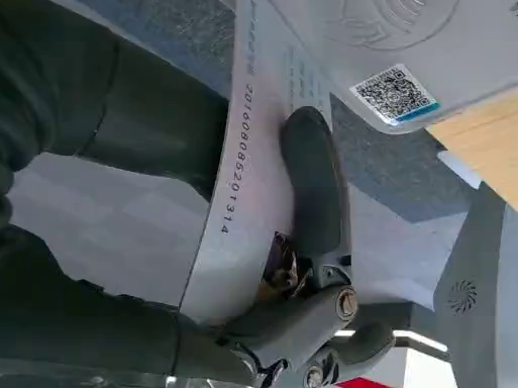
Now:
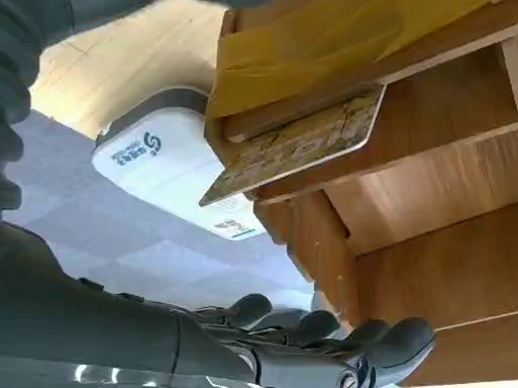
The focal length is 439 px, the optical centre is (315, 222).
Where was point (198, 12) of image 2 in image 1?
out of view
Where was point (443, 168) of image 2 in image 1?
out of view
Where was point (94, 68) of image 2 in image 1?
out of view
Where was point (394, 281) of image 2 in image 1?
out of view
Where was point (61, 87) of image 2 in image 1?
out of view
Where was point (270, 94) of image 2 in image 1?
out of view
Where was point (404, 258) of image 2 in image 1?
out of view
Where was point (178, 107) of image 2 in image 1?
out of view
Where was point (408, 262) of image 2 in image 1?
out of view
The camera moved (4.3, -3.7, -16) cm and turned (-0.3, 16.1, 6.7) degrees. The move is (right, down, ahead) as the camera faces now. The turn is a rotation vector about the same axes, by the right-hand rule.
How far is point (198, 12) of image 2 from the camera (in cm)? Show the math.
Match in image 1: out of view, so can't triangulate
Depth ≈ 19.0 cm
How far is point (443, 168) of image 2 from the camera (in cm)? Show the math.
Match in image 1: out of view, so can't triangulate
Depth ≈ 20.4 cm
